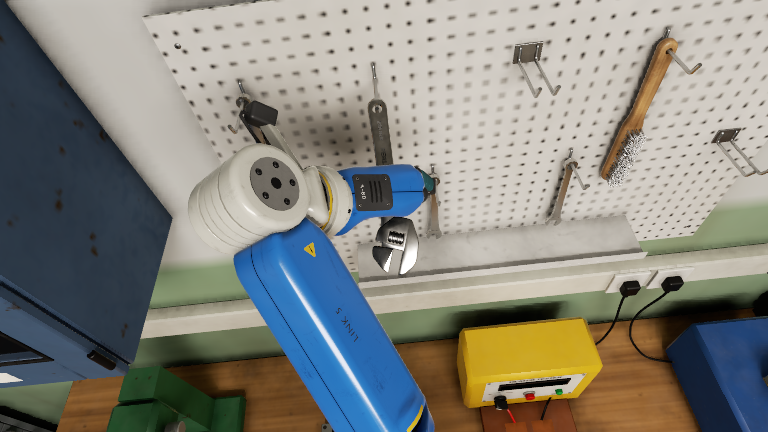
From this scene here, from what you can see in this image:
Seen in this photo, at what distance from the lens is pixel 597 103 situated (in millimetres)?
675

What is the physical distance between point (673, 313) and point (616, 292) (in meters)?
0.297

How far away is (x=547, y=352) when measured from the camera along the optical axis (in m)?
1.095

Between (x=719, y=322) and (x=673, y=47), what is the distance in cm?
88.8

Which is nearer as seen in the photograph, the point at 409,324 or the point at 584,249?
the point at 584,249

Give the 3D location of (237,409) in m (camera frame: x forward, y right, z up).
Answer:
(1.280, -0.412, -0.544)

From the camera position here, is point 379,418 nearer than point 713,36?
Yes

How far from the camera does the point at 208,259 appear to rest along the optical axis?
977 mm

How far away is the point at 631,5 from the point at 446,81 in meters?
0.239

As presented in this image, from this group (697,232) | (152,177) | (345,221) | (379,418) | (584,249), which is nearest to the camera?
(379,418)

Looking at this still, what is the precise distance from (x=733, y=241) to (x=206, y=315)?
49.79 inches

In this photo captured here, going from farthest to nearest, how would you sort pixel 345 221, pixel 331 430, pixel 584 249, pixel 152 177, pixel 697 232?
pixel 331 430 → pixel 697 232 → pixel 584 249 → pixel 152 177 → pixel 345 221

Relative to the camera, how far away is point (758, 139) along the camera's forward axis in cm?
76.1

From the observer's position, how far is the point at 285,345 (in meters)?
0.351

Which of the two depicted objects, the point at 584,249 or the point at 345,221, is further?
the point at 584,249

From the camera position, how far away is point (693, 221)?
3.100 feet

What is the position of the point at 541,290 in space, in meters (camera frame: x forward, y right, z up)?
(1.113, 0.385, -0.182)

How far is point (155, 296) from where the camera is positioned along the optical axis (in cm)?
108.8

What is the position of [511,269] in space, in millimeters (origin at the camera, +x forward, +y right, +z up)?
(854, 240, -101)

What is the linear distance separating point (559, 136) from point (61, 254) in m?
0.719

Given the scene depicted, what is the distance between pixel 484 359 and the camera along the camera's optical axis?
1.099 m

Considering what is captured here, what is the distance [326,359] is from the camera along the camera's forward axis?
333 millimetres

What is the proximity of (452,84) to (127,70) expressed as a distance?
1.436 feet
